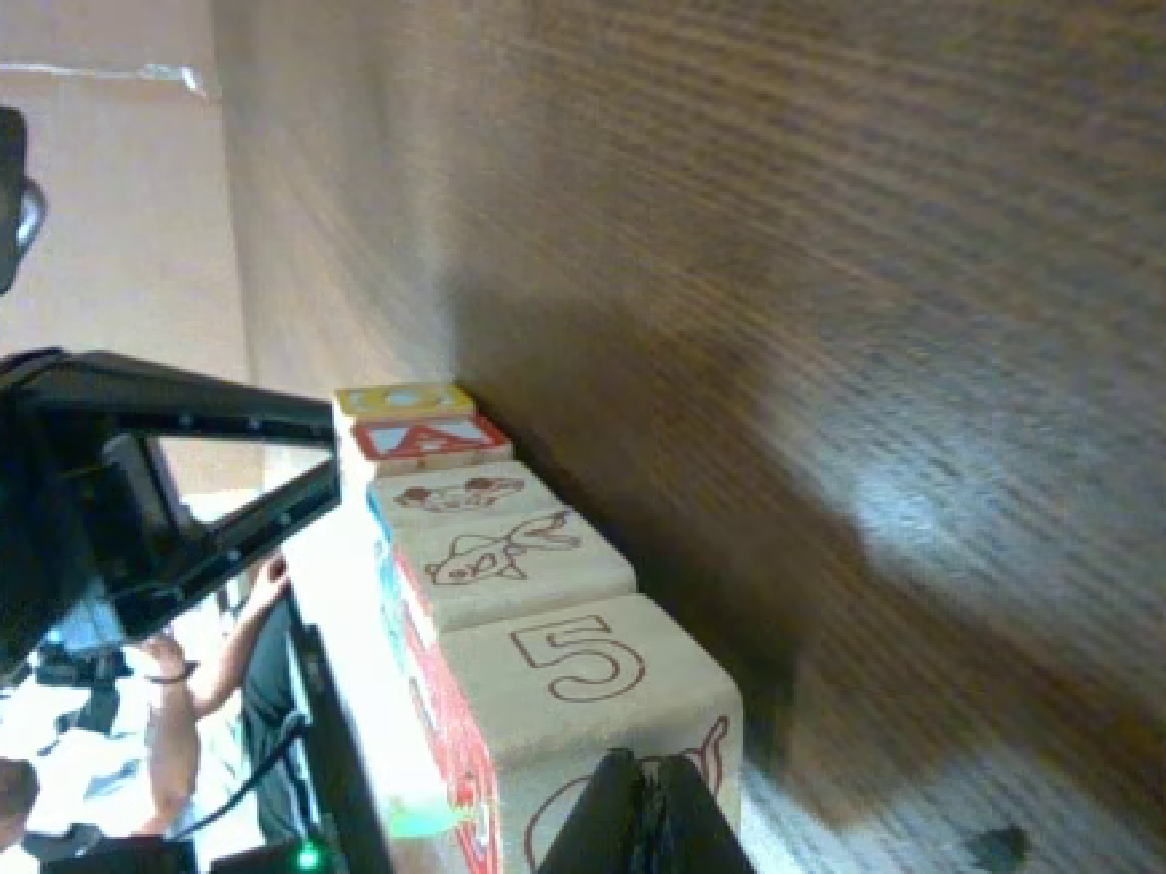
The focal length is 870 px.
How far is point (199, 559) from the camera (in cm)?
21.8
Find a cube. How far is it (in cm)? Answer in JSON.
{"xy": [570, 682], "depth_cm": 10.5}
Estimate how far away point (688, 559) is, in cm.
12.9
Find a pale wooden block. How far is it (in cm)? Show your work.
Pixel: (504, 565)
Opposite edges: (406, 588), (606, 542)
Size in the image = √((606 - 406)² + (588 - 542)²) = 205 px
True size ≈ 3.1 cm
Depth = focal length × true size / size in the image = 870 × 3.1 / 205 = 13.2 cm
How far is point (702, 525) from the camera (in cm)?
12.3
